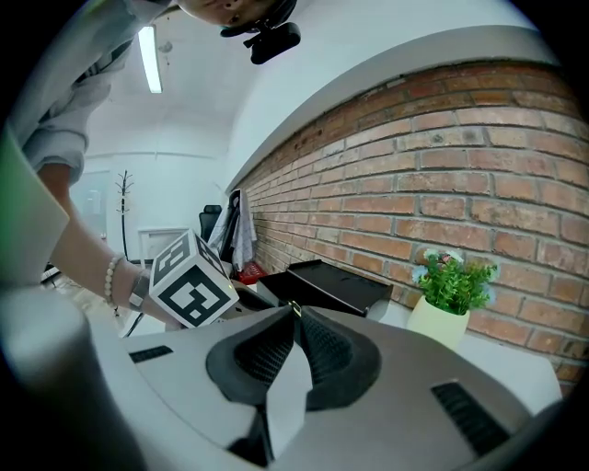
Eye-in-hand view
| deeper of the point at x=191, y=183 and the point at x=244, y=198 | The point at x=191, y=183 |
| depth reading for the point at x=354, y=161 | 0.430 m |
| d(the point at x=400, y=232, the point at x=213, y=263) | 0.414 m |
| measured depth of the point at x=213, y=263 | 0.133 m |
| measured depth of the point at x=364, y=132 | 0.382 m |
